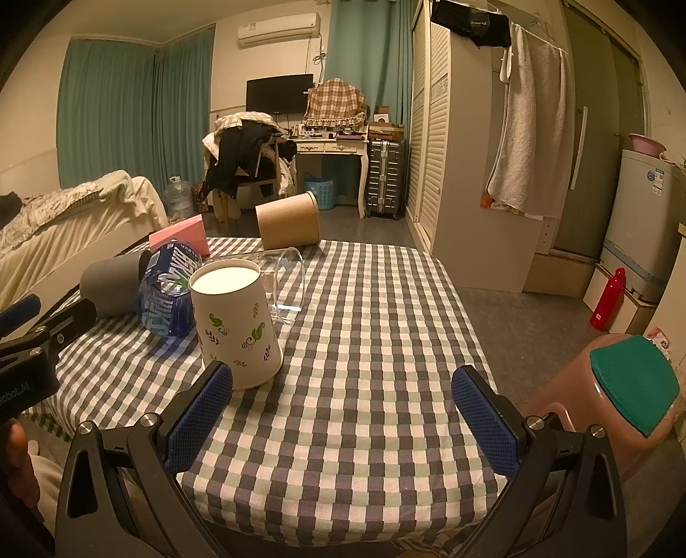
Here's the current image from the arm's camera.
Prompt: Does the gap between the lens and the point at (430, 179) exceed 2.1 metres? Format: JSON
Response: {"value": false}

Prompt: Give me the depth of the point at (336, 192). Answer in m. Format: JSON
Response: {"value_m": 2.530}

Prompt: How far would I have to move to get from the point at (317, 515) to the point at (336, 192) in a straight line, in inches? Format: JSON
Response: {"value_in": 104.5}

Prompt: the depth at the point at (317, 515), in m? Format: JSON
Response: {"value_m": 0.106}

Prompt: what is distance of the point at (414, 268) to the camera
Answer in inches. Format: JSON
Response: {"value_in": 14.5}

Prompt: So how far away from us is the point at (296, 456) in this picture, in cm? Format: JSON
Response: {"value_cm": 13.9}

